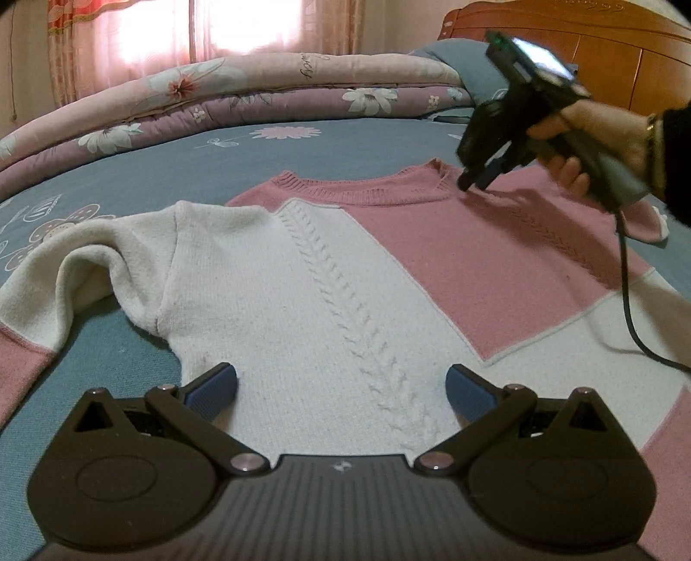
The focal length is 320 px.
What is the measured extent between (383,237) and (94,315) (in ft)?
0.736

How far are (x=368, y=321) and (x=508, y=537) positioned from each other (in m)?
0.143

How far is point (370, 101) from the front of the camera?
2.536 feet

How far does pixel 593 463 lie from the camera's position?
0.147 feet

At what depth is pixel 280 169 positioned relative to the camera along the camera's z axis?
1.320ft

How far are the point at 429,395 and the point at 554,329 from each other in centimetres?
10.2

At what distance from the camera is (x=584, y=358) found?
150 millimetres

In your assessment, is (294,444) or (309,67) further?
(309,67)

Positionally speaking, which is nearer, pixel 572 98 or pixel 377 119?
pixel 572 98

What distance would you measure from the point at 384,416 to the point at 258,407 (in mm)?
54

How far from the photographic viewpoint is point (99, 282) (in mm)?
171

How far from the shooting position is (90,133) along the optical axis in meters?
0.568

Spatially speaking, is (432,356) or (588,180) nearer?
(432,356)

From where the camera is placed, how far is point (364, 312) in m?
0.182

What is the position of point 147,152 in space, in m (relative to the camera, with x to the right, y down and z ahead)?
(-0.436, -0.308, 0.575)

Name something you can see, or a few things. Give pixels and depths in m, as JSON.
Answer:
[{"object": "pink-and-white knit sweater", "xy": [346, 268], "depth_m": 0.216}]

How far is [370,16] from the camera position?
1.736m

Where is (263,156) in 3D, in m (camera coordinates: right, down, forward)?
(-0.122, -0.206, 0.457)
